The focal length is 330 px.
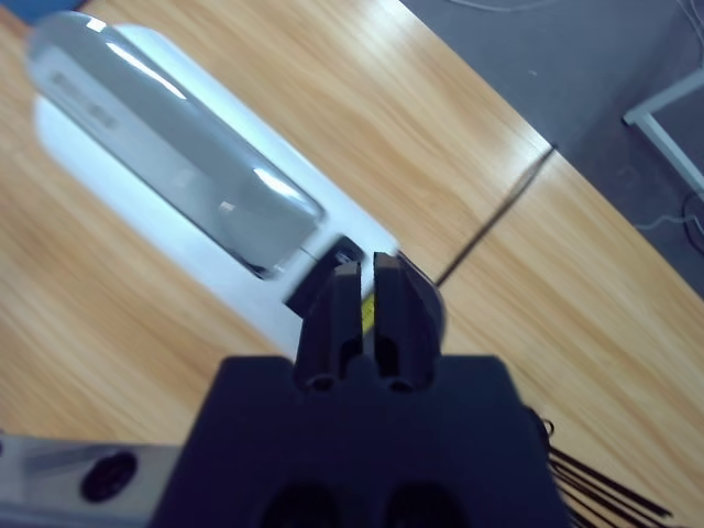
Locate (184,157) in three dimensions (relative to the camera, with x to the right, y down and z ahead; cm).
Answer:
(-8.9, -6.1, 16.4)

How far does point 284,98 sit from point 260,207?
297 millimetres

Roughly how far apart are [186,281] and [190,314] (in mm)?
37

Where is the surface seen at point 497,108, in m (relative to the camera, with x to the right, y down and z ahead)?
(0.184, -0.231, 0.440)

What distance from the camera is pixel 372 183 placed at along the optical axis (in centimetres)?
40.5

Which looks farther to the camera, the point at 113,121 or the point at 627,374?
the point at 627,374

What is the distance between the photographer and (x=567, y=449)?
41.7 centimetres

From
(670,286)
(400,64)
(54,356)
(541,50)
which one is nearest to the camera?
(54,356)

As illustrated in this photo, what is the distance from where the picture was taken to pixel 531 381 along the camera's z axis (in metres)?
0.417

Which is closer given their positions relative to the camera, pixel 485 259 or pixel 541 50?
pixel 485 259

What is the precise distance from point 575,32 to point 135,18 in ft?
5.561

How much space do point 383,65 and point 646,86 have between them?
1659 mm

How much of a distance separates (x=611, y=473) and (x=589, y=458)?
0.137 ft

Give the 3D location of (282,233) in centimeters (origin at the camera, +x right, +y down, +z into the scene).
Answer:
(-4.0, -2.3, 16.7)

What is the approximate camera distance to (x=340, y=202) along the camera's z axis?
18.1 cm

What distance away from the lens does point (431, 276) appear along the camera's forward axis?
1.336ft

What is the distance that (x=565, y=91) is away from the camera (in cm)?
131.5

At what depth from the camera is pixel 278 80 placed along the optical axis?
0.397 meters

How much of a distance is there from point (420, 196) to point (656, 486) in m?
0.515

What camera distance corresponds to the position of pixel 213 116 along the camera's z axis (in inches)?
6.67

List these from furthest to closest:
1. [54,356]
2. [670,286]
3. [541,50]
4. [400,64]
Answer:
[541,50] → [670,286] → [400,64] → [54,356]

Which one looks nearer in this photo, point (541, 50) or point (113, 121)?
point (113, 121)

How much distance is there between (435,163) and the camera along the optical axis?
42.0 centimetres
